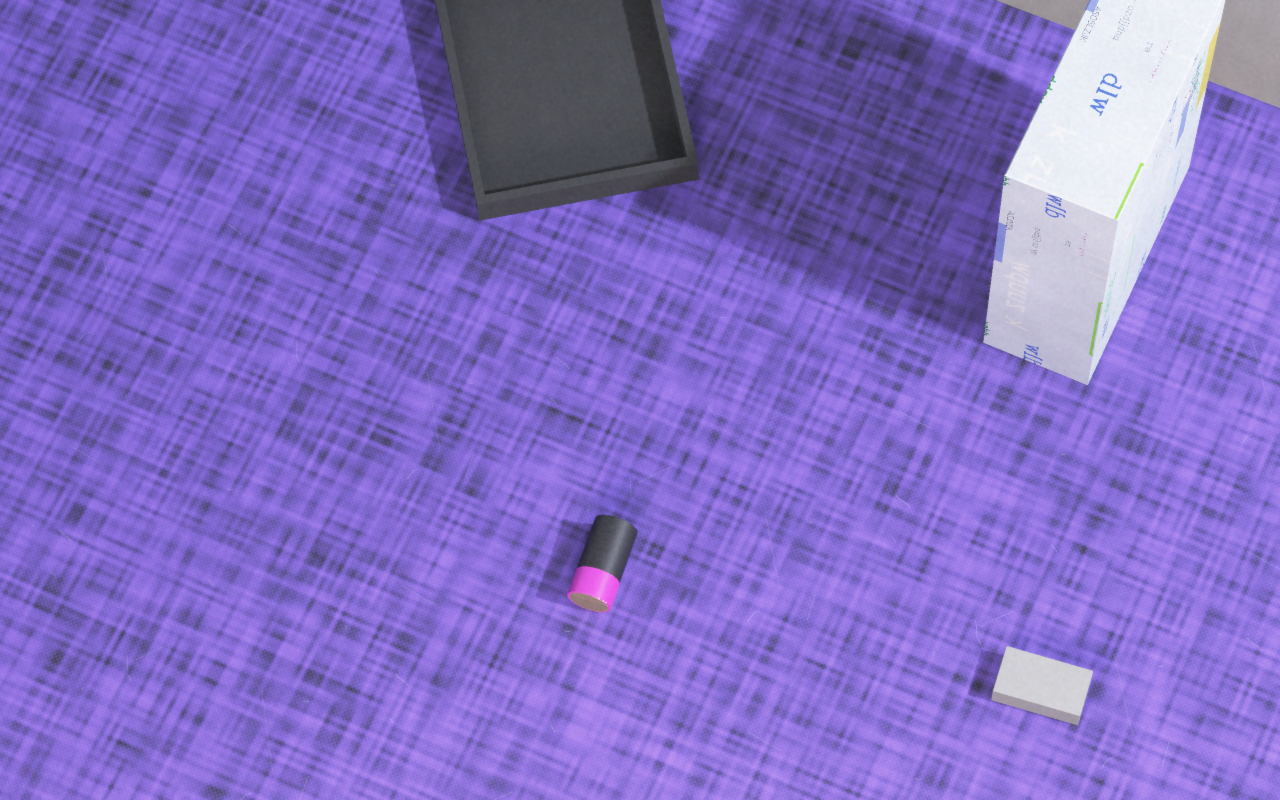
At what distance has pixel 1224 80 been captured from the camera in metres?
2.662

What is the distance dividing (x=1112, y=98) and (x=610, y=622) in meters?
0.415

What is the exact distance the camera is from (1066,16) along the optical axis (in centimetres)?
267.9

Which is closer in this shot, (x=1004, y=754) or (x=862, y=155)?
(x=1004, y=754)

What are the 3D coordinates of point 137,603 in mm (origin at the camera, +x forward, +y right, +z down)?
(2314, -288, 117)

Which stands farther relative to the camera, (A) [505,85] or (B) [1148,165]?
(A) [505,85]

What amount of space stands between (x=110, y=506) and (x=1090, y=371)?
0.574 metres

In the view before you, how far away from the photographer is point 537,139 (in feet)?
7.960

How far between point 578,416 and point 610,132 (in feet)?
0.611

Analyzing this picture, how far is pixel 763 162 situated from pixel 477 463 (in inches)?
10.14

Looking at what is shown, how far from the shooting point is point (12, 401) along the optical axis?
2368mm

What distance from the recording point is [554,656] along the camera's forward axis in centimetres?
229.4

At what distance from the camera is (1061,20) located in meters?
2.686

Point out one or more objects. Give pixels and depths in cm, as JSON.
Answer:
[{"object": "box", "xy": [1097, 178], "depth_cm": 216.8}, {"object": "block", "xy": [1042, 685], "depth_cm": 226.3}]

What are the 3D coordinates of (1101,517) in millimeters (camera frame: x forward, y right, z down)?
(2321, 266, 68)

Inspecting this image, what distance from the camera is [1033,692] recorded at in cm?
226.1

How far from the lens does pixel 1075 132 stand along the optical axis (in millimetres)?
2180

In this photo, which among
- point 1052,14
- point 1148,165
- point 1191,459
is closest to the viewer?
point 1148,165
